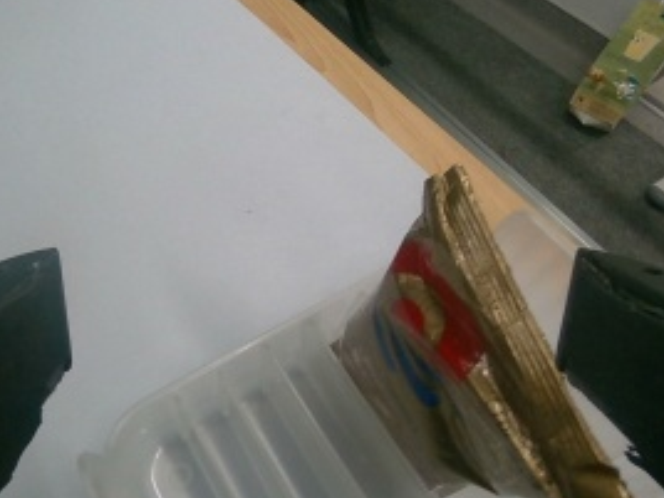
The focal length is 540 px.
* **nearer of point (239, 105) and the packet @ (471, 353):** The packet @ (471, 353)
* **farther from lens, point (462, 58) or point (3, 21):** Point (462, 58)
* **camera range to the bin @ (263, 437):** 11.5 inches
